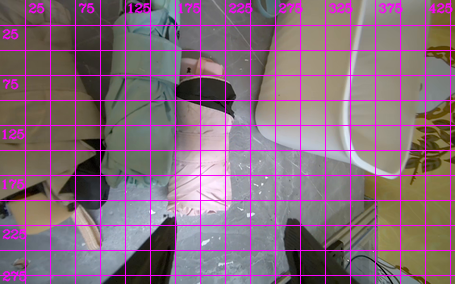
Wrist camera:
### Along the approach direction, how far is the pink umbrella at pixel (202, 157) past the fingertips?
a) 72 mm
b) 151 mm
a) 72 mm

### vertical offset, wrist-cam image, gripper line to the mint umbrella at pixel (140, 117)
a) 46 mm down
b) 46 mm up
b) 46 mm up

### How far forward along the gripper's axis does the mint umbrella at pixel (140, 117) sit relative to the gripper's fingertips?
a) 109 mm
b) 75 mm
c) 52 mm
c) 52 mm

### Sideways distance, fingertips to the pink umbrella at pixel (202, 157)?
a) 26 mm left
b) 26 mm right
a) 26 mm left

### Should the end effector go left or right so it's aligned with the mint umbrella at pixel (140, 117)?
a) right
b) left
b) left

